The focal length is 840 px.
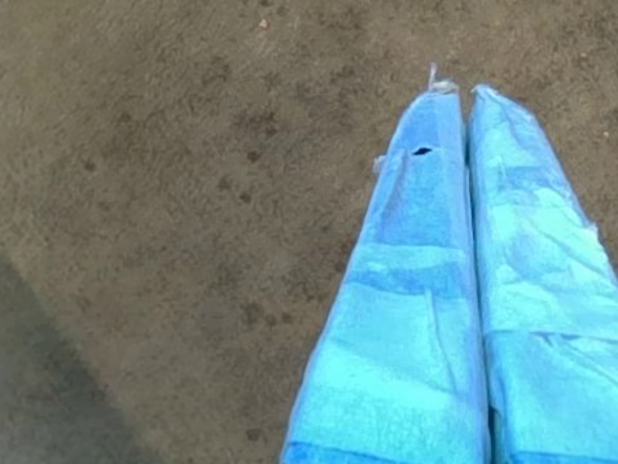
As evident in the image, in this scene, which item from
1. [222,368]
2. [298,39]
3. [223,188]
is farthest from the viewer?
[222,368]

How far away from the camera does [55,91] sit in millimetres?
507

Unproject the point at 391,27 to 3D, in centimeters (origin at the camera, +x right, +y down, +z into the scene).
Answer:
(4.7, -11.7, 47.3)

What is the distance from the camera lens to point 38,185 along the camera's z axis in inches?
20.77

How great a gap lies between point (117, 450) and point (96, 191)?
0.586 ft

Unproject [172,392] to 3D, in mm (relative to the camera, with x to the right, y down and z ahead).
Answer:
(-87, 102, 564)

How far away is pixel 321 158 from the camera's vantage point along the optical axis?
50.3 centimetres

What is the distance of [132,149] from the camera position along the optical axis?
51.3 centimetres

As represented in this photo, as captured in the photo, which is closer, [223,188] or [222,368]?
[223,188]

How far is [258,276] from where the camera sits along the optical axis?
0.532 meters

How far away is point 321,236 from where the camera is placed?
520 millimetres

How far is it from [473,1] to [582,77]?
0.254 ft

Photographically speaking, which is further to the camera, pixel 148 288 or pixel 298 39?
pixel 148 288

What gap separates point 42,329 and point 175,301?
89 millimetres

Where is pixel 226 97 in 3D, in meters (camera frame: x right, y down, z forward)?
(-0.048, -0.080, 0.497)

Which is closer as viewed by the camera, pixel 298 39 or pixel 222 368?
pixel 298 39

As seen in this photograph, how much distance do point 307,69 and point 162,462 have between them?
0.921 ft

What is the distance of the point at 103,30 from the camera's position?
491 mm

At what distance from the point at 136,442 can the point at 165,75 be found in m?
0.246

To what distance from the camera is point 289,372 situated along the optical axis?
554 millimetres

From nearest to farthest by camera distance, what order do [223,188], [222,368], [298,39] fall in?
[298,39]
[223,188]
[222,368]

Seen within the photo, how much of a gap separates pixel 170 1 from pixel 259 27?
2.09 inches

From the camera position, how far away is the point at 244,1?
0.477 metres
